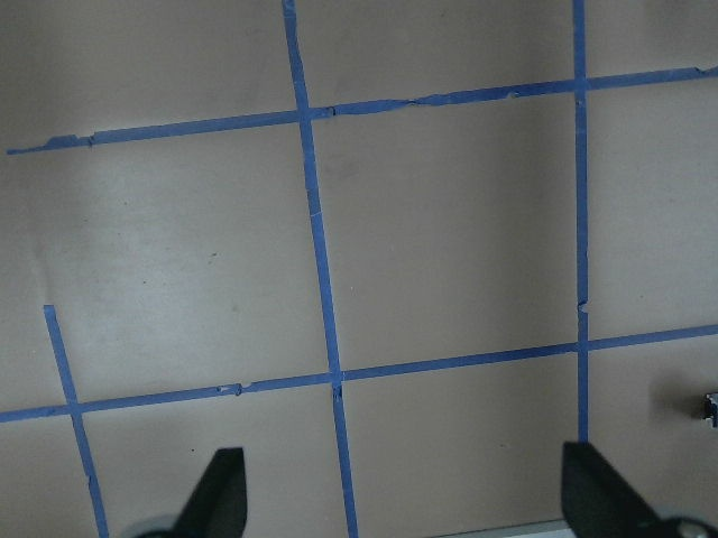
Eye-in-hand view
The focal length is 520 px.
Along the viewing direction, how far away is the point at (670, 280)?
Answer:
~19.3 in
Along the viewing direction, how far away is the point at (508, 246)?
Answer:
~18.7 in
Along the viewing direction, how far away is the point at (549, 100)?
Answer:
~17.6 in
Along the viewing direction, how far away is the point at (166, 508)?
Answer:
~20.3 in
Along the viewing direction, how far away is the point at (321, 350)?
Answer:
~19.2 in
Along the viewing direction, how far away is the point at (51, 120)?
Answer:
~16.9 in
